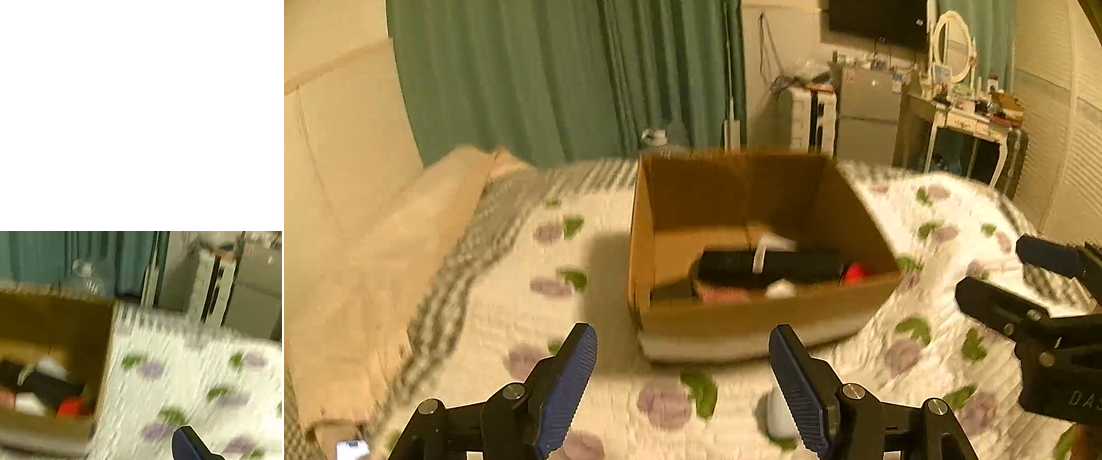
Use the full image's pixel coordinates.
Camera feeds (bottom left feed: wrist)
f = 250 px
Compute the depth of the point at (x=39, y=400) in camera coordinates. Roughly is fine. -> about 28 cm
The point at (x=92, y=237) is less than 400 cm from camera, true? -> yes
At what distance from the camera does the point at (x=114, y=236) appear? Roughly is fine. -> about 206 cm
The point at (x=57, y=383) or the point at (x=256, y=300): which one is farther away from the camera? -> the point at (x=256, y=300)
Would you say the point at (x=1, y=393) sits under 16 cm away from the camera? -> no
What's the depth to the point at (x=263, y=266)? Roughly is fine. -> about 151 cm
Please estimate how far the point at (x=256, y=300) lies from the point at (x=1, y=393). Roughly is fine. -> about 172 cm
